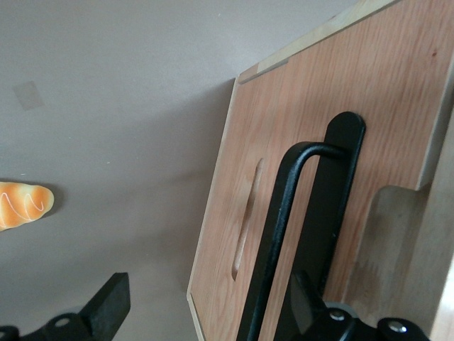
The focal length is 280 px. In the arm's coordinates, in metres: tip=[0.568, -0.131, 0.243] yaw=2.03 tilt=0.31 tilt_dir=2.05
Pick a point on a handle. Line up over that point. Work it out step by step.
Handle: at (279, 213)
Going straight down, the gripper lands at: (168, 187)
Offset right in the picture ≈ 0.034 m
Offset up in the picture ≈ 0.035 m (measured in the arm's xy plane; from this camera angle, the point appears below the landing spot)
Picture right, in the arm's axes = (cos(yaw), sin(yaw)) = (cos(2.03), sin(2.03)) = (-0.443, 0.896)
Picture up, in the arm's axes = (-sin(yaw), cos(yaw)) = (-0.896, -0.443)
Move = offset right * picture right + offset up * picture up = 0.034 * (-0.443, 0.896) + 0.035 * (-0.896, -0.443) = (-0.046, 0.015) m
New position = tip + move = (0.568, -0.131) + (-0.046, 0.015) = (0.522, -0.116) m
Length of the move = sqrt((-0.046)^2 + 0.015^2) = 0.048 m
Lined up before the move (within 0.02 m)? 0.048 >= 0.02, so no
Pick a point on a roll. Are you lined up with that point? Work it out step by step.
Roll: at (21, 204)
Going straight down, the gripper lands at: (168, 187)
Offset right in the picture ≈ -0.166 m
Offset up in the picture ≈ -0.002 m
Picture right, in the arm's axes = (cos(yaw), sin(yaw)) = (cos(2.03), sin(2.03)) = (-0.443, 0.896)
Picture up, in the arm's axes = (-sin(yaw), cos(yaw)) = (-0.896, -0.443)
Move = offset right * picture right + offset up * picture up = -0.166 * (-0.443, 0.896) + (-0.002) * (-0.896, -0.443) = (0.075, -0.148) m
New position = tip + move = (0.568, -0.131) + (0.075, -0.148) = (0.643, -0.279) m
Length of the move = sqrt(0.075^2 + (-0.148)^2) = 0.166 m
Lined up (within 0.02 m)? 0.166 >= 0.02, so no
